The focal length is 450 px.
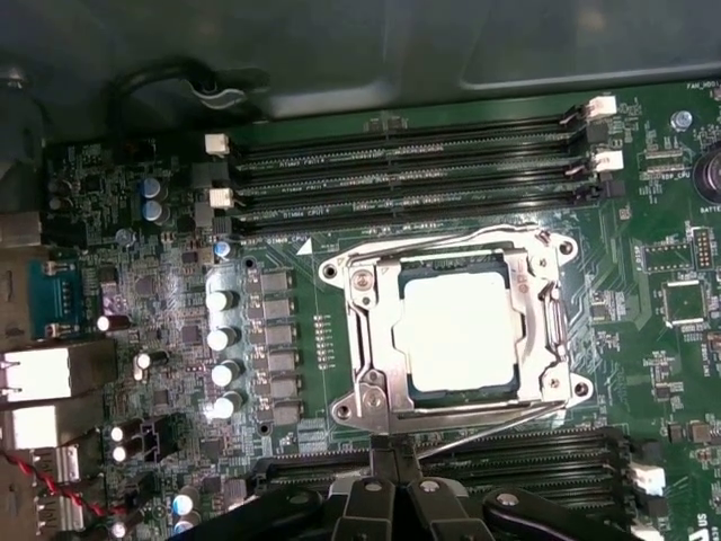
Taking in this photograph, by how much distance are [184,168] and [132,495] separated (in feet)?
0.413

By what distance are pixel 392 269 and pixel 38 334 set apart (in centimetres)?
13.8

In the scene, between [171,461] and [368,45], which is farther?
[171,461]

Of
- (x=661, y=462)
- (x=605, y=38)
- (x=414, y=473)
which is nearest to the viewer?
(x=414, y=473)

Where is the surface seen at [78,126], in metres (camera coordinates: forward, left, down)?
(0.171, 0.109, -0.058)

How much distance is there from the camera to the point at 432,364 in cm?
16.8

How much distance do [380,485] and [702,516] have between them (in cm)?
14.9

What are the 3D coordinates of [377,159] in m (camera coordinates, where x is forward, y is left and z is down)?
(0.176, -0.007, -0.046)

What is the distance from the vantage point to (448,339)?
16.8cm

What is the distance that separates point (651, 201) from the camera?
0.177 m

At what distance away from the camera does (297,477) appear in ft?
0.567

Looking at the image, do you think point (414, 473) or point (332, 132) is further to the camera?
point (332, 132)

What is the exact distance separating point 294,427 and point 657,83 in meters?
0.201

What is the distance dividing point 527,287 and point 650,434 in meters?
0.077

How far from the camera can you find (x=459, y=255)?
173 mm

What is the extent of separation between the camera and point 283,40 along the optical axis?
135mm

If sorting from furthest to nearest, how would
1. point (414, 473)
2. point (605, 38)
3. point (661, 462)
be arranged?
point (661, 462)
point (605, 38)
point (414, 473)

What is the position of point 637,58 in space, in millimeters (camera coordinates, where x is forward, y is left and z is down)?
(160, -101, -79)

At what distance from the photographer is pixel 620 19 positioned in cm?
13.6

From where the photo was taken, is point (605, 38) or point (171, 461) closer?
point (605, 38)

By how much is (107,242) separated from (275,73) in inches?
3.78

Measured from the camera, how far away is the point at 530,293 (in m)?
0.170

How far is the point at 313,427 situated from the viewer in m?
0.176
